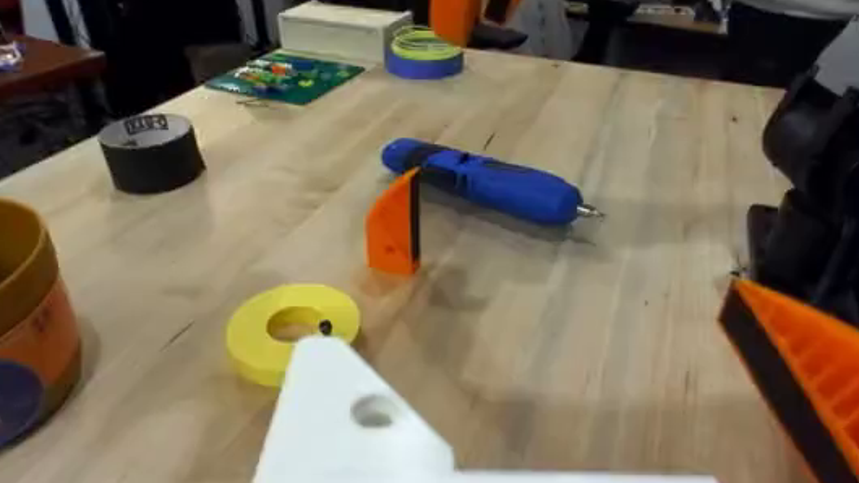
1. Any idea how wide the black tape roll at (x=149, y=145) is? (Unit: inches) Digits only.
3.3
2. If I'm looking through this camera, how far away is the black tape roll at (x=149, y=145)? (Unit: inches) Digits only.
22.7
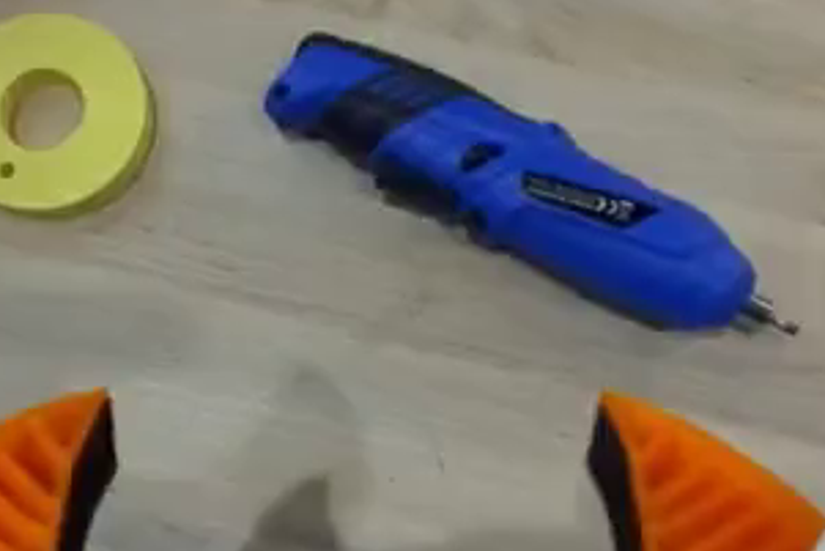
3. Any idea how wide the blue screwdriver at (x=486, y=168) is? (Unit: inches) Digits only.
2.0
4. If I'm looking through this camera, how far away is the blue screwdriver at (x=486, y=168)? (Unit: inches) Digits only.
15.4
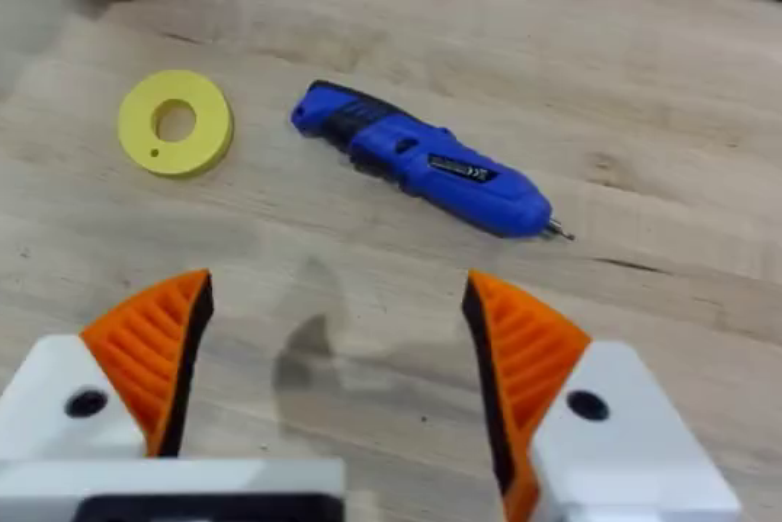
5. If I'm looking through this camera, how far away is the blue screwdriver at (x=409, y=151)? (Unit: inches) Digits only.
15.4
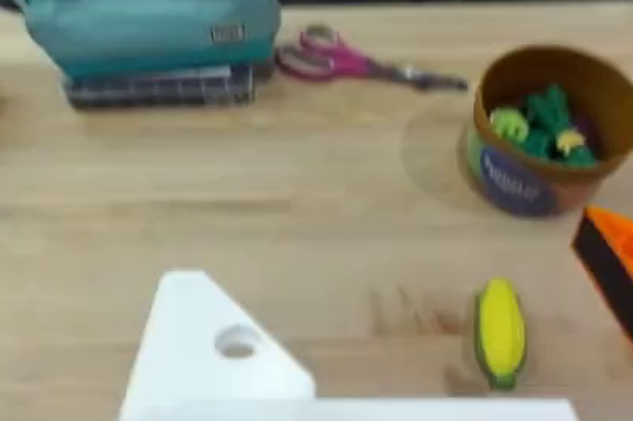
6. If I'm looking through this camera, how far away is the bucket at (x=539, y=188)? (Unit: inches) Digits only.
19.7
